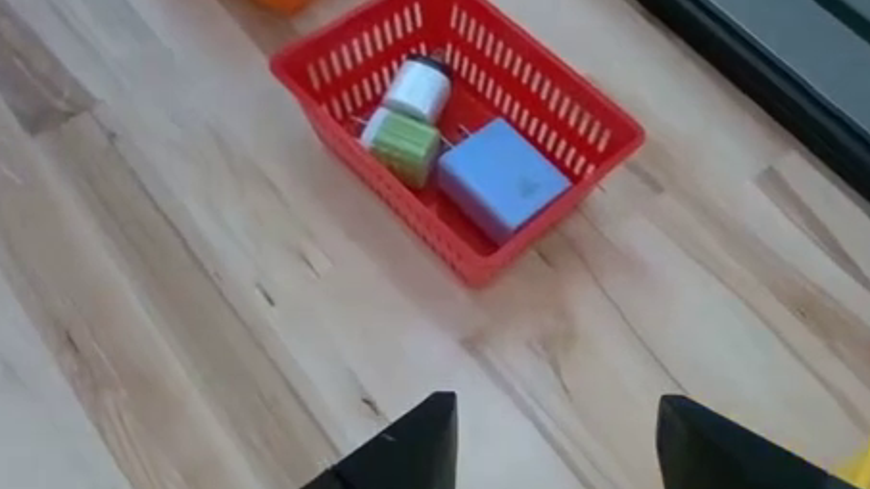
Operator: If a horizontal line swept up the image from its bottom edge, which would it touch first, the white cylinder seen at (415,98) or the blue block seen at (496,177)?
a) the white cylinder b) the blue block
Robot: b
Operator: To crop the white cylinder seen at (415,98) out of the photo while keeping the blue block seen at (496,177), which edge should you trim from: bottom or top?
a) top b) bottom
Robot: a
